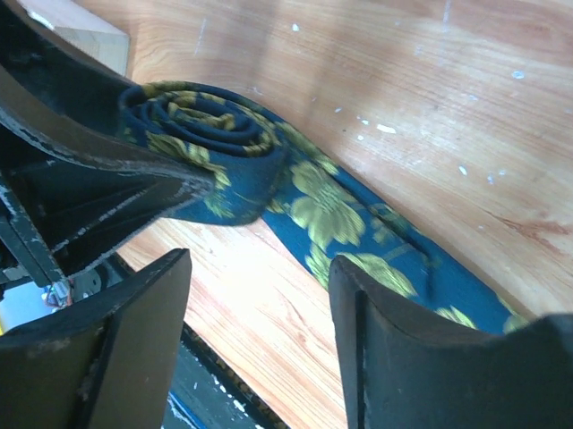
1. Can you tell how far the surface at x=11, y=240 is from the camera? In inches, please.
4.8 in.
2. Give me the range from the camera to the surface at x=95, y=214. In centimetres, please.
14.7 cm.
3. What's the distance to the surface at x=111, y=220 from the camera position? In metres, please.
0.161 m.
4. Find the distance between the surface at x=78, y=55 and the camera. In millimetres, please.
160 mm.
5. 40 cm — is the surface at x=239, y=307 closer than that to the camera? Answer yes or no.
Yes.
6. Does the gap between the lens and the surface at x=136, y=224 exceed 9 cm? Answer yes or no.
Yes.
